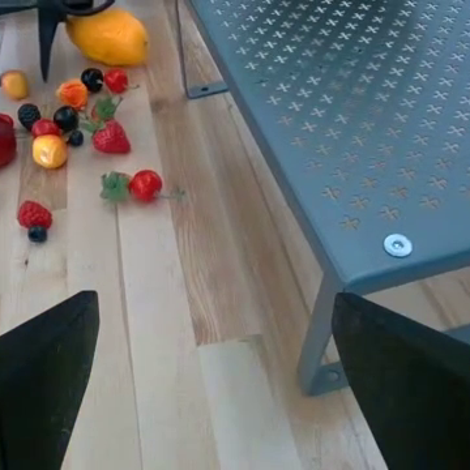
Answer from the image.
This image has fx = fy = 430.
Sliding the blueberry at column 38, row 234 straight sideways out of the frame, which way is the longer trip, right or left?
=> Right
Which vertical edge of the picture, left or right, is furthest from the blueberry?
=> Right
